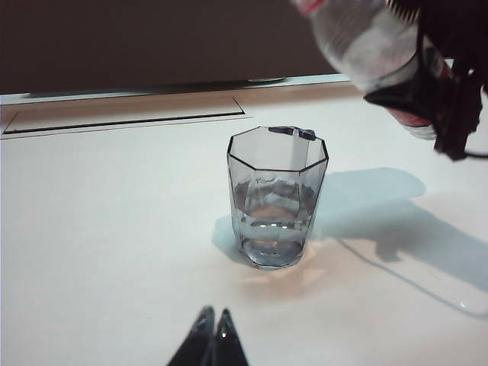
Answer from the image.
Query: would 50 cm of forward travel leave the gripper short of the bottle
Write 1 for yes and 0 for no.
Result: 0
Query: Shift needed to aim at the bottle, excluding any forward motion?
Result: 9.0 cm to the right, then 5.0 cm up
